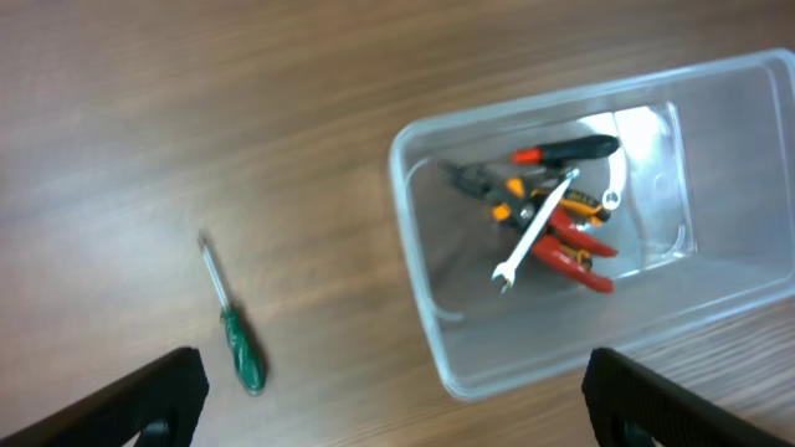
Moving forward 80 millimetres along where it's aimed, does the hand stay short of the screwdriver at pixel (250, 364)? Yes.
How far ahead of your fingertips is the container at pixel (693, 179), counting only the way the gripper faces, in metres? ~0.304 metres.
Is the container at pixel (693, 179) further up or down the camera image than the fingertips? Up.
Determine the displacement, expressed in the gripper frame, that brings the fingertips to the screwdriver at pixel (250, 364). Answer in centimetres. Left by 11.7 centimetres / down by 16.7 centimetres / forward by 16.6 centimetres.
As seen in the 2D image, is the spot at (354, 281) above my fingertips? Yes.
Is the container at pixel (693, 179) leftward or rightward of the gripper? Right.
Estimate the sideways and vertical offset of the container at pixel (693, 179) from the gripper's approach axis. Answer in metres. Right by 0.292 metres / down by 0.061 metres.
